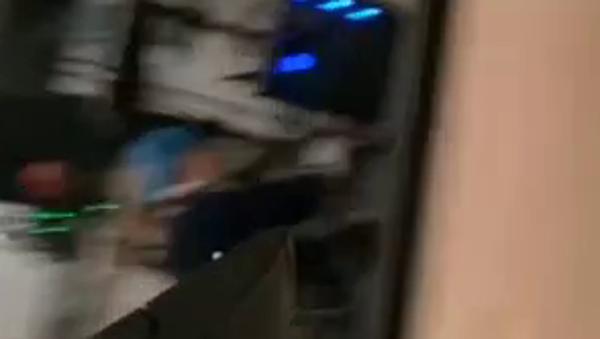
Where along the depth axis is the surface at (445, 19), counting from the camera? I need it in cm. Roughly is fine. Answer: approx. 42cm
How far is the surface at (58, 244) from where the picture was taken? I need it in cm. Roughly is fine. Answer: approx. 375cm
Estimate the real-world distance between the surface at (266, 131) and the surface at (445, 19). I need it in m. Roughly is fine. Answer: approx. 2.74m
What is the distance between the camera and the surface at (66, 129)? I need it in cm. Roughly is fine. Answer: approx. 373cm
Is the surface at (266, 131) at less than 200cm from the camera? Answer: no
